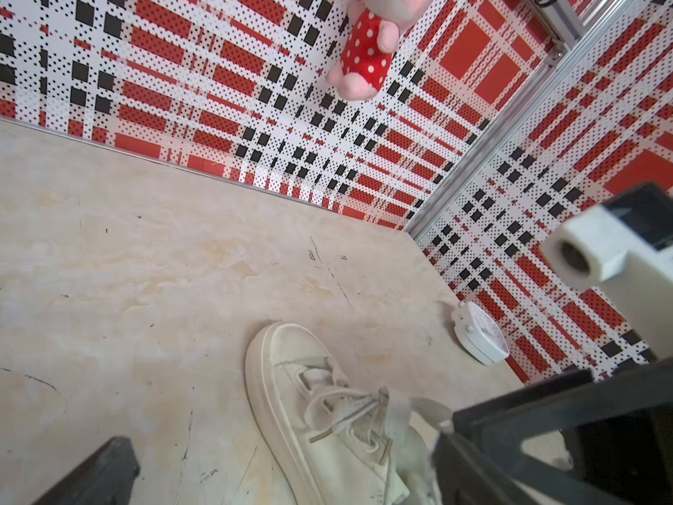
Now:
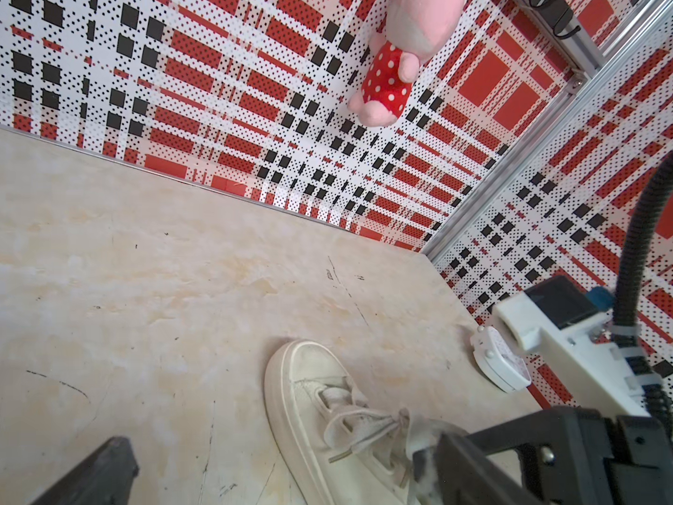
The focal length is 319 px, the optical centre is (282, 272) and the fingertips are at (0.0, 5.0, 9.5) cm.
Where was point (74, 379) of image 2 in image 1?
[41, 372]
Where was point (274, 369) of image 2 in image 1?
[255, 352]
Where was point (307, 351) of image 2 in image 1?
[288, 333]
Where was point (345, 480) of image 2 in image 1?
[325, 459]
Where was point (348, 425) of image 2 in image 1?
[329, 405]
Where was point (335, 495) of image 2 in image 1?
[315, 474]
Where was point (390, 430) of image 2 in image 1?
[370, 409]
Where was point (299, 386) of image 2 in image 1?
[280, 368]
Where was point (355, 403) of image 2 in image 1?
[336, 383]
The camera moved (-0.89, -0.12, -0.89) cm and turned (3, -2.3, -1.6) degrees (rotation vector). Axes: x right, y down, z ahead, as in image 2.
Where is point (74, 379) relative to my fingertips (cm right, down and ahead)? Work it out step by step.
Match in image 1: (41, 372)
Lens distortion: small
Corrected for the turn = (41, 372) rotated by (-3, 2.3, 1.6) degrees = (54, 381)
Shift in x = 54 - 74 = -20 px
Pixels from centre = 54 - 282 = -228 px
Depth = (focal length * move right - pixels from centre * move ahead) / shift = (319 * (-0.89) - (-228) * (-0.89)) / (-20) = (-283.91 - 202.92) / (-20) = -486.83 / (-20) = 24.3 cm
Right of the camera ~ -15.9 cm
Down from the camera ~ 7.7 cm
Offset = (right, down, depth) - fingertips = (-15.9, 7.7, 24.3) - (0.0, 5.0, 9.5) = (-15.9, 2.7, 14.8) cm
Between the fingers? no
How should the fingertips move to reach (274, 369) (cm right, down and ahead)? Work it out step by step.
Match in image 1: (255, 352)
Lens distortion: small
Corrected for the turn = (255, 352) rotated by (-3, 2.3, 1.6) degrees = (265, 369)
Shift in x = 265 - 274 = -9 px, too small to triangulate
Depth ~ 32.0 cm
Right of the camera ~ -0.8 cm
Down from the camera ~ 9.1 cm
Offset = (right, down, depth) - fingertips = (-0.8, 9.1, 32.0) - (0.0, 5.0, 9.5) = (-0.8, 4.1, 22.5) cm
Between the fingers? no
